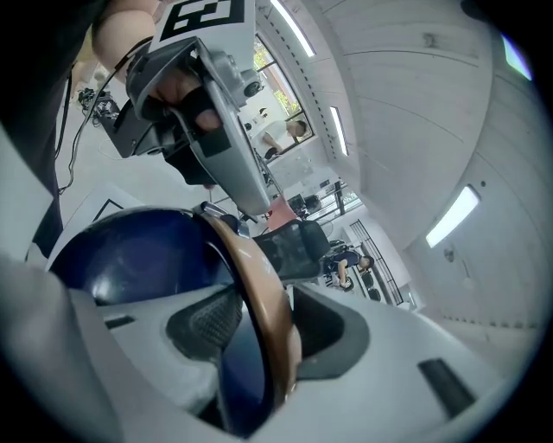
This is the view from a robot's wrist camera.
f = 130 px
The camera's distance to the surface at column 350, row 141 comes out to 2.36 meters.
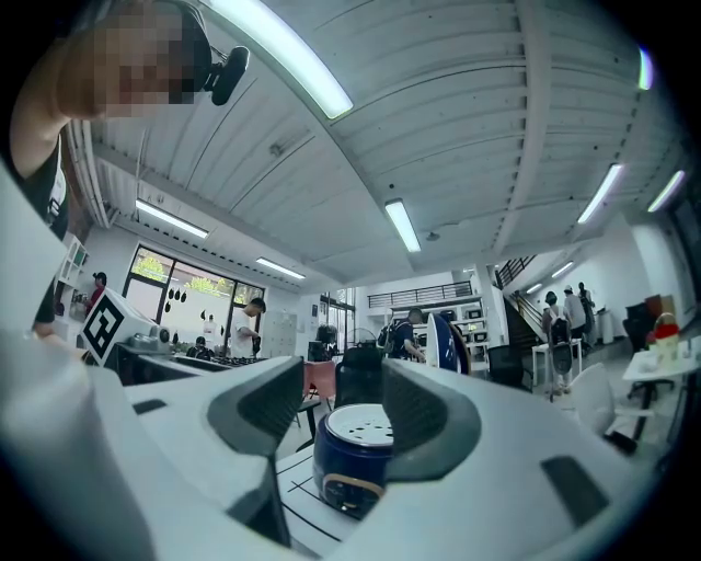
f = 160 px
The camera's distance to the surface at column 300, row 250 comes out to 3.10 meters.
